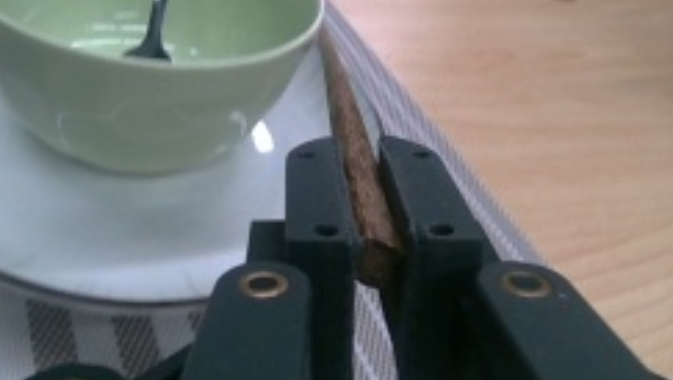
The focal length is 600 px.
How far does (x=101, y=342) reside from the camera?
0.174m

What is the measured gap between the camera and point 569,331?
6.5 centimetres

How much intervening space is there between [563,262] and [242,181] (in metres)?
0.141

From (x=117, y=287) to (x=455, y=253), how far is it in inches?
4.99

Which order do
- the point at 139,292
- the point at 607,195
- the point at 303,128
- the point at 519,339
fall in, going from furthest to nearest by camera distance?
the point at 607,195 → the point at 303,128 → the point at 139,292 → the point at 519,339

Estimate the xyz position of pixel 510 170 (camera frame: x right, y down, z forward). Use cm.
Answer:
(8.5, -1.0, 30.2)

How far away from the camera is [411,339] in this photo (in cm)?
8.3

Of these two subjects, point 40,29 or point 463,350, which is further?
point 40,29

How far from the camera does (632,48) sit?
0.468m

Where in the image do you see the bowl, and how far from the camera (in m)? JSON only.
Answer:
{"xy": [126, 31], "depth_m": 0.240}

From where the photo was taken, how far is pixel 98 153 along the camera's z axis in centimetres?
18.8

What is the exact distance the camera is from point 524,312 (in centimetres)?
6.8

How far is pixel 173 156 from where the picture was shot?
19.3cm

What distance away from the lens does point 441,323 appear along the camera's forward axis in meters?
0.082

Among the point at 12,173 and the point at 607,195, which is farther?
the point at 607,195

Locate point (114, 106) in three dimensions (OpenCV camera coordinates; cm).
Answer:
(-6.2, -2.3, 16.4)

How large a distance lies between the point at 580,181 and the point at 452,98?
7.8 centimetres

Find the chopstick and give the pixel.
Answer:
(347, 120)
